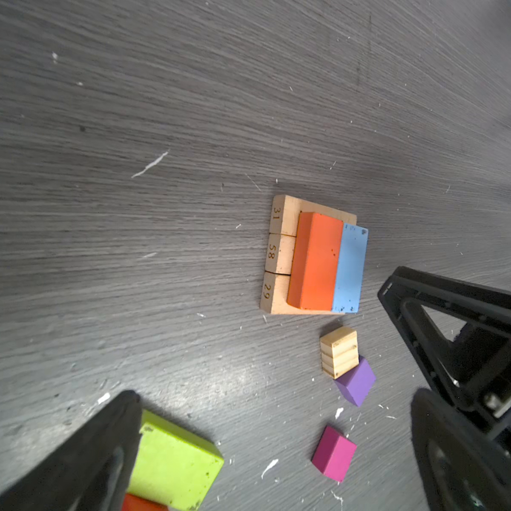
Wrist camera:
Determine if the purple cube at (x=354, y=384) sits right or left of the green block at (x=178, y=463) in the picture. right
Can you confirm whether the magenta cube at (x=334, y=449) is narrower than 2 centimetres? no
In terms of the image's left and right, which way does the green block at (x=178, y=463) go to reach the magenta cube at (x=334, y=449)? right
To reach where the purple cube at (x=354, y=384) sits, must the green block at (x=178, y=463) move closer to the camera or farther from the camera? farther
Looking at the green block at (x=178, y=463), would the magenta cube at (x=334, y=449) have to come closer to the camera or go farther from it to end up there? closer
